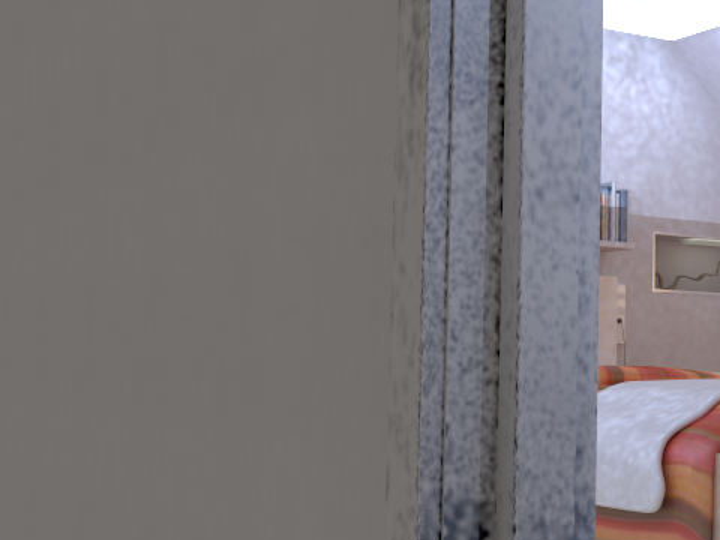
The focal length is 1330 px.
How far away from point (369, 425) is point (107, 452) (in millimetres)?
1317

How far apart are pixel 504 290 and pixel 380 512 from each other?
528 millimetres

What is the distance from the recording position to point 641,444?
300 centimetres

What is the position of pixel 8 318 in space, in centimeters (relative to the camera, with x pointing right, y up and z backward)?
(-102, -14, -402)

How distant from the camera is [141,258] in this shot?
110 inches

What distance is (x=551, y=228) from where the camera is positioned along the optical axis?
131 centimetres

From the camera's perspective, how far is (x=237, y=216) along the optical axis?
2.29 m

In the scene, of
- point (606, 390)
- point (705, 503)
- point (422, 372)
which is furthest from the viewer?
point (606, 390)

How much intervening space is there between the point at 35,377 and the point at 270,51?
1.75m

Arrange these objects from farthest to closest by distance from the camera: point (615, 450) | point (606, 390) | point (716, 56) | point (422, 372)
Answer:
point (716, 56) > point (606, 390) > point (615, 450) > point (422, 372)

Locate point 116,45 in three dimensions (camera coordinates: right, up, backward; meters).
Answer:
(-0.54, 0.50, -3.08)

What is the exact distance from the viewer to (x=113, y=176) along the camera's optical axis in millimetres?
3041

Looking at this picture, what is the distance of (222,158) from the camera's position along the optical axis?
7.80 feet

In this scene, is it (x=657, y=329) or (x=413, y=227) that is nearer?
(x=413, y=227)

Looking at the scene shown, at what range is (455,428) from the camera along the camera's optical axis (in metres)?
1.29

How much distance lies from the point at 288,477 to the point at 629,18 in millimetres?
4905

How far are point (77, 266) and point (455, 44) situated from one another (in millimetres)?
2139

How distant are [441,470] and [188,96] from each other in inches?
57.1

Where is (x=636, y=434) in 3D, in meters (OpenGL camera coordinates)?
(0.64, -0.38, -3.05)

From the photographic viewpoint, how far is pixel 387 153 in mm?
1774

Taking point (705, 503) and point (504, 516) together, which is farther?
point (705, 503)

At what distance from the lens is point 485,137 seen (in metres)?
1.32

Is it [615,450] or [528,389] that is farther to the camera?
[615,450]
